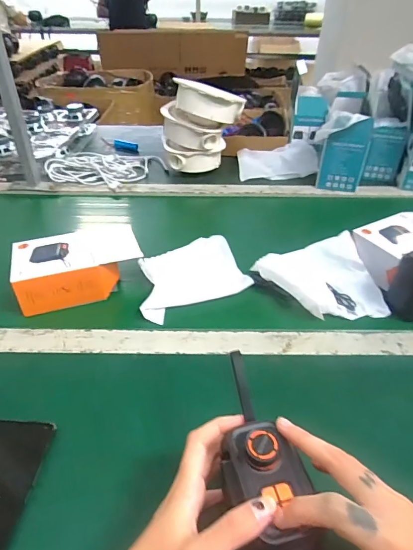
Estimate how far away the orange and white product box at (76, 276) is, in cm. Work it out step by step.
Edges: (10, 282), (143, 255)
Real span ≈ 20.0 cm
Span in pixels = √((143 - 10)² + (282 - 255)²) = 136 px
Focal length ≈ 380 px
Depth = focal length × real span / span in pixels = 380 × 20.0 / 136 = 55.9 cm
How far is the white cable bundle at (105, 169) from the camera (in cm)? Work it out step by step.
Edges: (43, 167), (168, 172)
Real span ≈ 28.7 cm
Span in pixels = √((168 - 43)² + (172 - 167)²) = 125 px
Depth = focal length × real span / span in pixels = 380 × 28.7 / 125 = 87.2 cm
